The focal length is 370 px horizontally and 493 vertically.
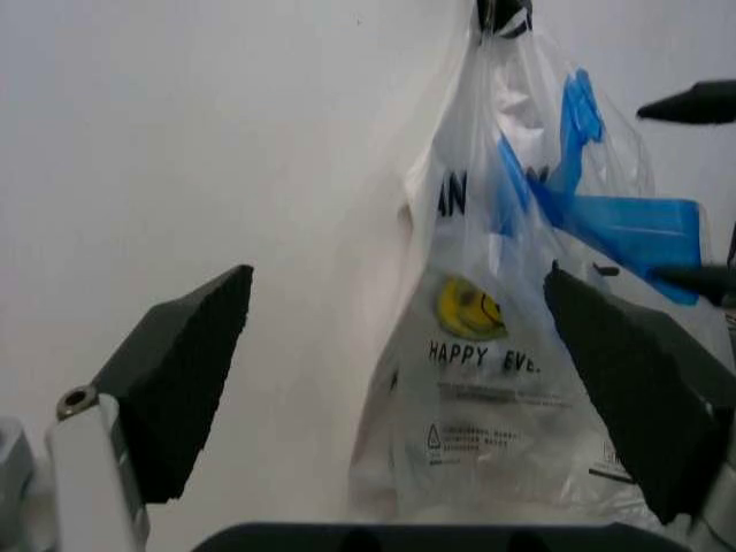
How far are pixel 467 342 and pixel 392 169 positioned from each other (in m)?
0.15

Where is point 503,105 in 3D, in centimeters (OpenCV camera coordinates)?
(13.5, -12.9, 36.6)

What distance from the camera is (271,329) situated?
330mm

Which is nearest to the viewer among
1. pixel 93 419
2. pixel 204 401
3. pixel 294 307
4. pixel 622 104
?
pixel 93 419

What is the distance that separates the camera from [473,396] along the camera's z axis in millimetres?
396

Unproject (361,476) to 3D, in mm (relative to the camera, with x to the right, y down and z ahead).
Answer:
(-4, 140, 354)

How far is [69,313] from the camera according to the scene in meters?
0.27

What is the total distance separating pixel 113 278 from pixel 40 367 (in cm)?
6.8

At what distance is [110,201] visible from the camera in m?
0.27

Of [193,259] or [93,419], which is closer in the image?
[93,419]

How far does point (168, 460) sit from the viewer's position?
0.08m

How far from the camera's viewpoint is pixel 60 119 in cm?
25.0

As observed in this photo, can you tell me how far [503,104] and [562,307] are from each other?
292 mm

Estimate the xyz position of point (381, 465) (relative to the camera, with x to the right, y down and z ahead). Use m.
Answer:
(0.015, 0.137, 0.369)

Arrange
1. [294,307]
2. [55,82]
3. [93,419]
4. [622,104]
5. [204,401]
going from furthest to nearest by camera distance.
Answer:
[622,104] → [294,307] → [55,82] → [204,401] → [93,419]

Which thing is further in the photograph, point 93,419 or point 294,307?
point 294,307

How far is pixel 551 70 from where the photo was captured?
1.295 feet

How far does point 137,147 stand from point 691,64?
2.078ft

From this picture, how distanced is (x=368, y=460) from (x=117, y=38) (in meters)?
0.33

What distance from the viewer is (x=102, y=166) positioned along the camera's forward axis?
263 mm

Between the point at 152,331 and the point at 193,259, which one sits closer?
the point at 152,331

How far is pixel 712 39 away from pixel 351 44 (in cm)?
49.6

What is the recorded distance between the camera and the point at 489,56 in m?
0.35
